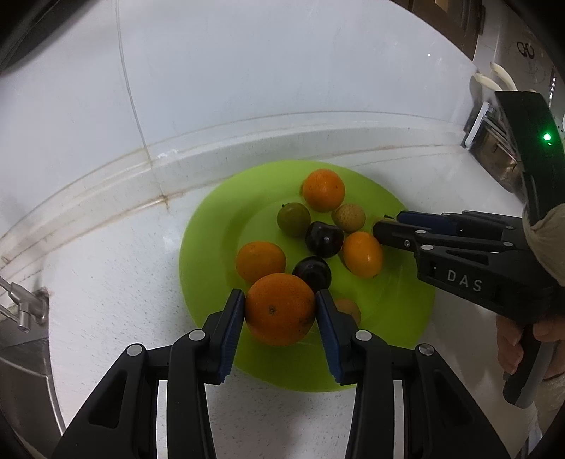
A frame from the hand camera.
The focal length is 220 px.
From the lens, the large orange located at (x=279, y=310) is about 10.1 centimetres away.
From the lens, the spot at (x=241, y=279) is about 15.8 centimetres away.
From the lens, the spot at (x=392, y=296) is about 15.3 centimetres away.
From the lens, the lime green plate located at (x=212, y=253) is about 16.2 centimetres away.
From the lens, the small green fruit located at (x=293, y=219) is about 17.3 centimetres away.
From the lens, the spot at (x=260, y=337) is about 10.4 centimetres away.
